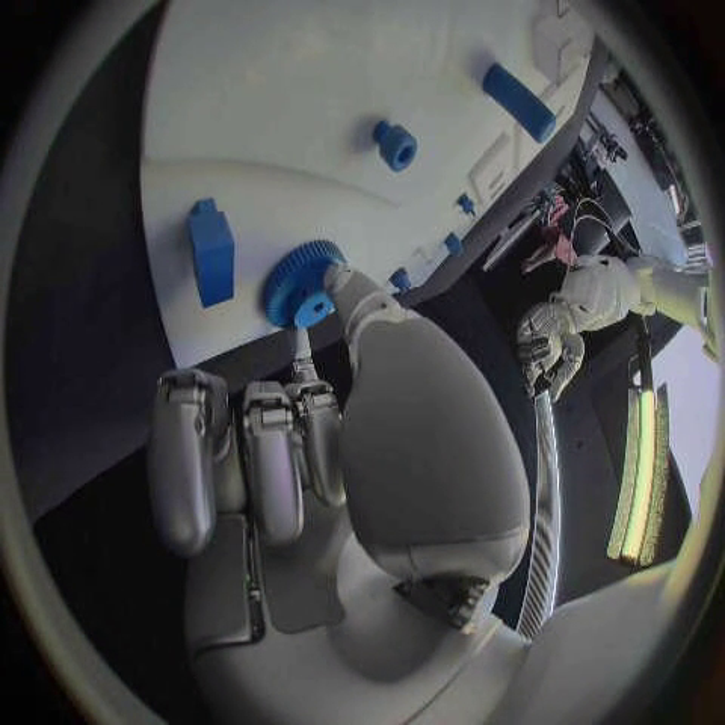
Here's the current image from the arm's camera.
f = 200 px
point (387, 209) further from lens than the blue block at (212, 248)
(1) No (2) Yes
2
